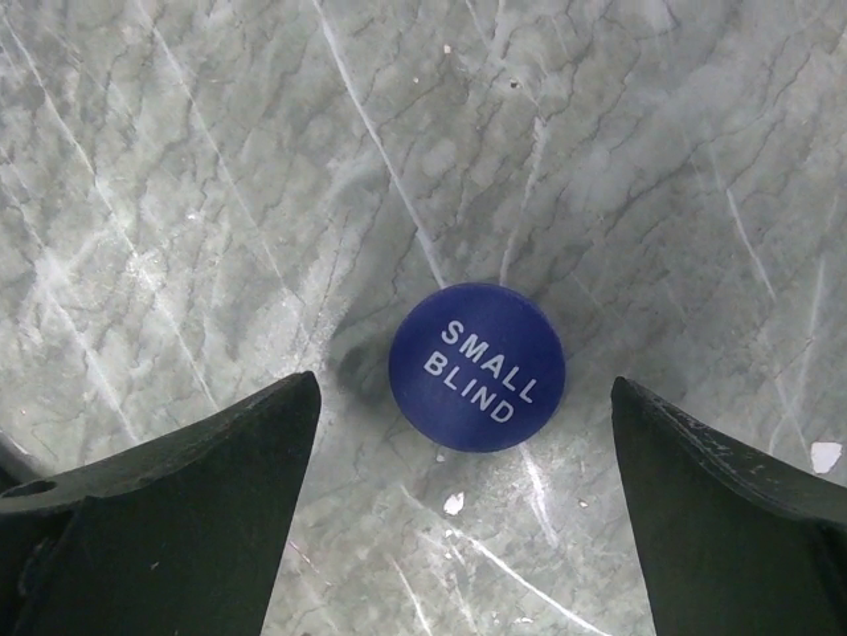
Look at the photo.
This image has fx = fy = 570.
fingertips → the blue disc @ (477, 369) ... 0.3 inches
